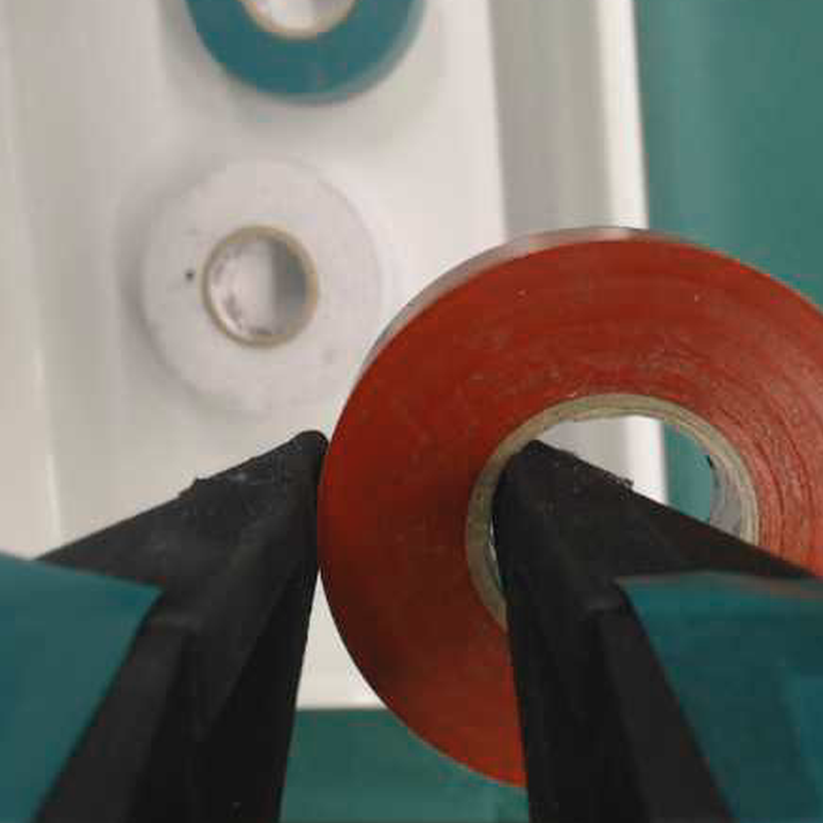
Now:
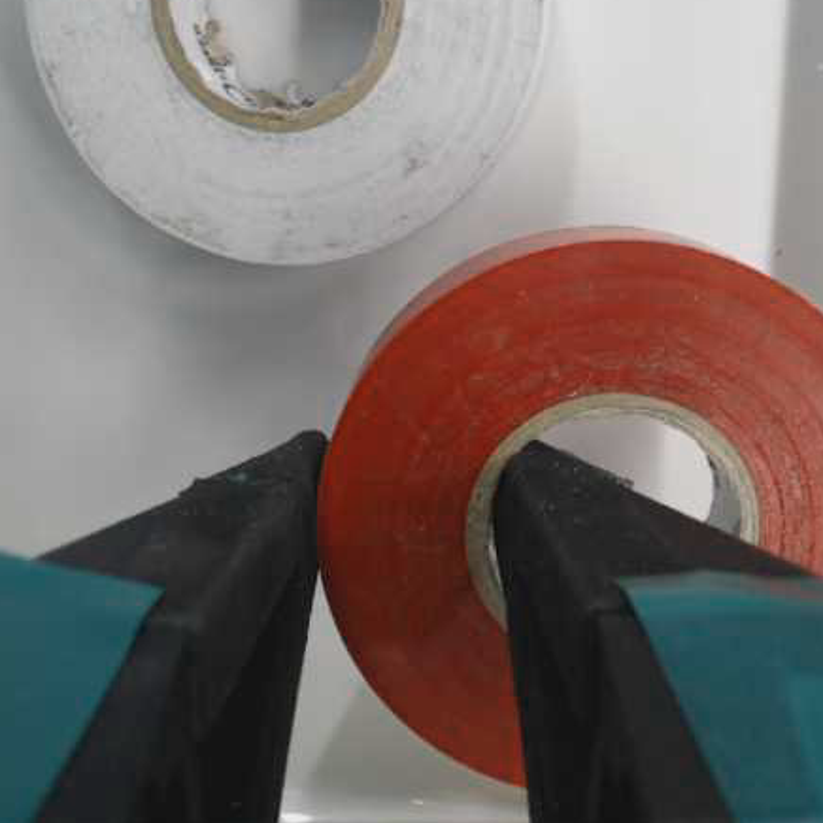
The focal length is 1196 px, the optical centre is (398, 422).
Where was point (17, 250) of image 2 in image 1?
[134, 414]
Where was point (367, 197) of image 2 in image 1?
[308, 377]
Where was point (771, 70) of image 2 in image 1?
hidden
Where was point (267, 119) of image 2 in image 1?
[259, 342]
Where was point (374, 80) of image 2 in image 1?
[308, 323]
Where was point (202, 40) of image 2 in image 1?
[226, 306]
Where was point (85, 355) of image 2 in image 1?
[171, 468]
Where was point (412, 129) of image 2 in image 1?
[327, 344]
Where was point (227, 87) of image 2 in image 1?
[239, 327]
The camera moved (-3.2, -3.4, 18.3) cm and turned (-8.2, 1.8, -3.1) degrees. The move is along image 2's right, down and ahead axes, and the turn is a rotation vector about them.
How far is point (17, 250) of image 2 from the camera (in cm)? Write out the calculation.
Match in image 1: (134, 414)
Lens distortion: small
With the camera's turn undone = (134, 414) rotated by (8.2, -1.8, 3.1) degrees = (96, 225)
Shift in x = 96 - 17 = 79 px
Pixels from centre = 96 - 398 = -302 px
Depth = (focal length * move right - pixels from centre * move ahead) / shift = (1196 * (-3.2) - (-302) * 18.3) / 79 = (-3827.2 - (-5526.6)) / 79 = 1699.4 / 79 = 21.5 cm
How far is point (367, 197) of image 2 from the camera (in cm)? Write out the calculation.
Match in image 1: (308, 377)
Lens distortion: small
With the camera's turn undone = (308, 377) rotated by (8.2, -1.8, 3.1) degrees = (276, 197)
Shift in x = 276 - 367 = -91 px
Pixels from centre = 276 - 398 = -122 px
Depth = (focal length * move right - pixels from centre * move ahead) / shift = (1196 * (-3.2) - (-122) * 18.3) / (-91) = (-3827.2 - (-2232.6)) / (-91) = -1594.6 / (-91) = 17.5 cm
